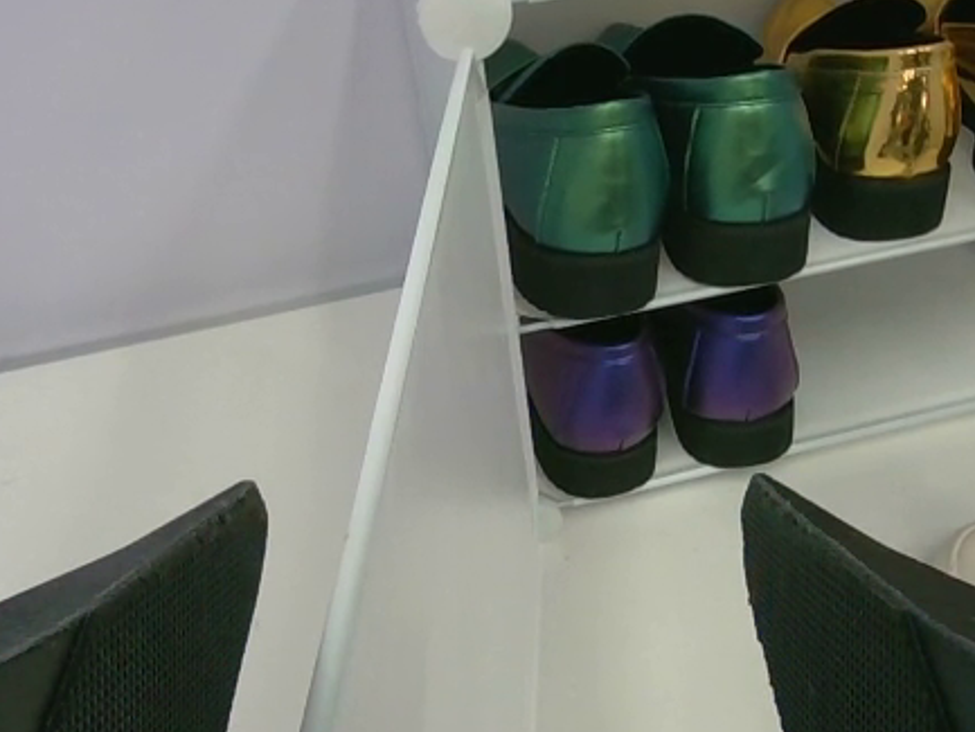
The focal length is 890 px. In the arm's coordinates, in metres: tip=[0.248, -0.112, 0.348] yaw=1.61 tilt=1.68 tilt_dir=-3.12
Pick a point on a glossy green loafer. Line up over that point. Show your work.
Glossy green loafer: pixel (579, 147)
Spot straight below the gripper: below the image
Offset right in the image: about 0.029 m
Offset up in the image: about 0.275 m
Image right, in the arm's axes = (cos(yaw), sin(yaw)) = (cos(1.61), sin(1.61)) = (-0.039, 0.999)
Image up, in the arm's axes = (-sin(yaw), cos(yaw)) = (-0.999, -0.039)
Move = offset right * image right + offset up * image up = 0.029 * (-0.039, 0.999) + 0.275 * (-0.999, -0.039) = (-0.276, 0.018) m
Target = tip + move = (0.248, -0.112) + (-0.276, 0.018) = (-0.028, -0.094) m
Length of the move = sqrt((-0.276)^2 + 0.018^2) = 0.277 m
Lined up to begin with (within 0.02 m)? 0.277 >= 0.02, so no
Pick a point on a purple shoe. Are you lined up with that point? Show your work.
Purple shoe: pixel (730, 366)
Spot straight below the gripper: below the image
Offset right in the image: about 0.112 m
Offset up in the image: about 0.284 m
Image right, in the arm's axes = (cos(yaw), sin(yaw)) = (cos(1.61), sin(1.61)) = (-0.039, 0.999)
Image up, in the arm's axes = (-sin(yaw), cos(yaw)) = (-0.999, -0.039)
Move = offset right * image right + offset up * image up = 0.112 * (-0.039, 0.999) + 0.284 * (-0.999, -0.039) = (-0.288, 0.101) m
Target = tip + move = (0.248, -0.112) + (-0.288, 0.101) = (-0.040, -0.011) m
Length of the move = sqrt((-0.288)^2 + 0.101^2) = 0.305 m
Lined up (within 0.02 m)? 0.305 >= 0.02, so no
